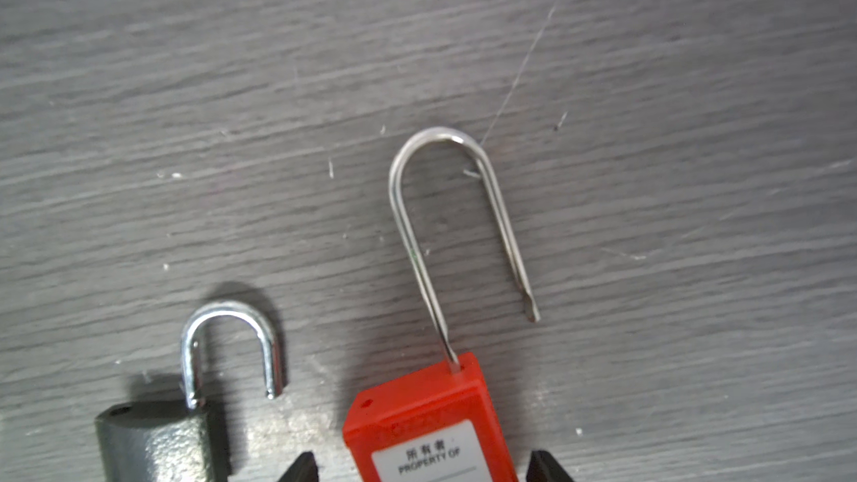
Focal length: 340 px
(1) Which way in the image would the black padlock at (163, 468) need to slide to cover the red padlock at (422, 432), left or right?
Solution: right
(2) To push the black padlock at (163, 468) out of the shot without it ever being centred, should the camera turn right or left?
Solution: right
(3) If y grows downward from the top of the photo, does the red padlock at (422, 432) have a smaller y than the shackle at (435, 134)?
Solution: no
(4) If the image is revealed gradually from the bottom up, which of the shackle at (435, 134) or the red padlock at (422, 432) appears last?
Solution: the shackle
